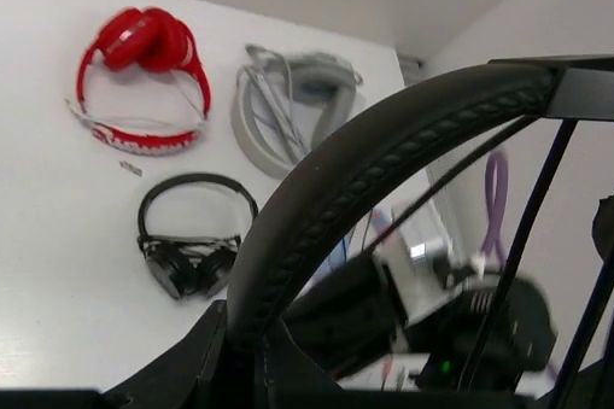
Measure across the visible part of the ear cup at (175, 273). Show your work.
Actual size ~ 6.7 cm
Edges: (152, 250), (193, 291)
Size in pixels = sqrt((193 - 152)**2 + (291 - 250)**2) = 58 px
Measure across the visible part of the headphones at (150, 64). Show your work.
Actual size ~ 19.4 cm
Edges: (124, 151), (167, 13)
Size in pixels = sqrt((167 - 124)**2 + (151 - 13)**2) = 145 px
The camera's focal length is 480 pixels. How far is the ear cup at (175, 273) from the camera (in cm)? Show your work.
Distance from the camera = focal length * actual size / size in pixels = 480 * 6.7 / 58 = 55.4 cm
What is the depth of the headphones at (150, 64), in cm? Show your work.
Distance from the camera = focal length * actual size / size in pixels = 480 * 19.4 / 145 = 64.2 cm
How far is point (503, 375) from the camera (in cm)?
36.0
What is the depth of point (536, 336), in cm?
33.6
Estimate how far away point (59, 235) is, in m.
0.561
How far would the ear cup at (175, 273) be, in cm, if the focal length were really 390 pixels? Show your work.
Distance from the camera = focal length * actual size / size in pixels = 390 * 6.7 / 58 = 45.1 cm
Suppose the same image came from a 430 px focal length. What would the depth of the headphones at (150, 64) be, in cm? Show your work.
Distance from the camera = focal length * actual size / size in pixels = 430 * 19.4 / 145 = 57.5 cm
